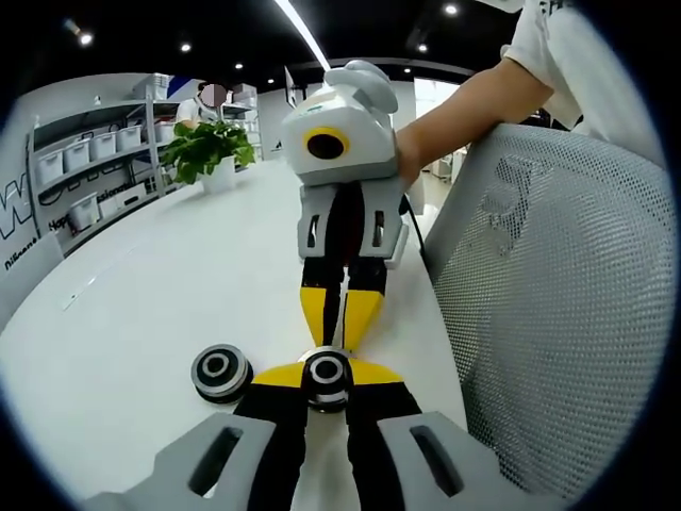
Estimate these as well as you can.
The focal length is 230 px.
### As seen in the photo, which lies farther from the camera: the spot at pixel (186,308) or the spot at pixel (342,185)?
The spot at pixel (186,308) is farther.

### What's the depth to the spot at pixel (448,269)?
22.8 centimeters.

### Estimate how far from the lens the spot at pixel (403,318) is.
It's roughly 18.0 centimeters from the lens.

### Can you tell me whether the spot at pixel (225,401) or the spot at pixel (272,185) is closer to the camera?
Looks like the spot at pixel (225,401).

